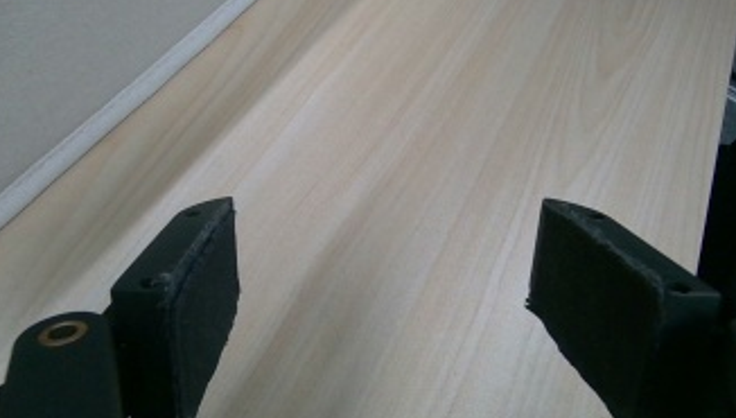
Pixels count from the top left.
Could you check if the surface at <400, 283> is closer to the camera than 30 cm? Yes.
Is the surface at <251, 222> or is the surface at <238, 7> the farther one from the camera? surface at <238, 7>
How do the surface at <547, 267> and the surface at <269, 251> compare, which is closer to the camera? surface at <547, 267>
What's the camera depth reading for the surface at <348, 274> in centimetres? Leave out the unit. 18.9
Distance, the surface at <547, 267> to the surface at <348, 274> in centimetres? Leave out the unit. 10.1
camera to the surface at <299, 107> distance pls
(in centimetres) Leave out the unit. 21.6
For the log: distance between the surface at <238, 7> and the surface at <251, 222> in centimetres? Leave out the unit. 10.8
